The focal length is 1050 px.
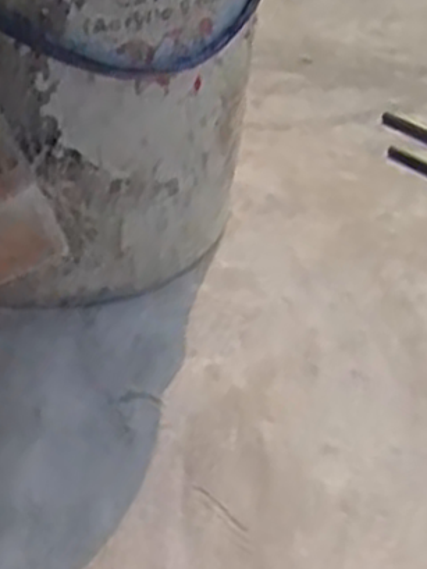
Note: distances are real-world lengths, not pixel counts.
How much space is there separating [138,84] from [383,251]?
10.22 inches

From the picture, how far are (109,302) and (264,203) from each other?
0.166 m

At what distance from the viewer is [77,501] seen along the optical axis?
601 millimetres

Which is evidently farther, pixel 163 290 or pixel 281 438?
pixel 163 290

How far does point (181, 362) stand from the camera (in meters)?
0.691

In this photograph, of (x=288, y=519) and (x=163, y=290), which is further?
(x=163, y=290)

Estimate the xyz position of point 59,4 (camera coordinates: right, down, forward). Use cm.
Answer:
(-8.4, -15.1, 55.9)

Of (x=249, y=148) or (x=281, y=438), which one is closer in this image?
(x=281, y=438)

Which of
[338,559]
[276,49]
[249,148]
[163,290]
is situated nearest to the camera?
[338,559]

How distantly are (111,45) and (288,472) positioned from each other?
26.7cm

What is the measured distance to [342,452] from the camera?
0.641 m

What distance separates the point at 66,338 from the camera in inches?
27.50

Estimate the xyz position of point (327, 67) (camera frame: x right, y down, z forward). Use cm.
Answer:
(10.8, -20.5, 98.2)

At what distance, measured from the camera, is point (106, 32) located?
0.577 metres

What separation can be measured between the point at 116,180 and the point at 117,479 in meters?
0.181

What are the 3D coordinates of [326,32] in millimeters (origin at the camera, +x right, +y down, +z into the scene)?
(112, -250, 1029)

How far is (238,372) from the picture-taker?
69.1cm

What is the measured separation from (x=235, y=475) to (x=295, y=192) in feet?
0.911

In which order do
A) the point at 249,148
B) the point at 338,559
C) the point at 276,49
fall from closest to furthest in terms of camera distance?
the point at 338,559
the point at 249,148
the point at 276,49

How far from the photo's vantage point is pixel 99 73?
59.2 cm

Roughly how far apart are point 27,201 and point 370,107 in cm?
51.0

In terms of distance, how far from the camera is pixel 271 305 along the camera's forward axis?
2.419 feet

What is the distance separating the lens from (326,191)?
83.7 centimetres
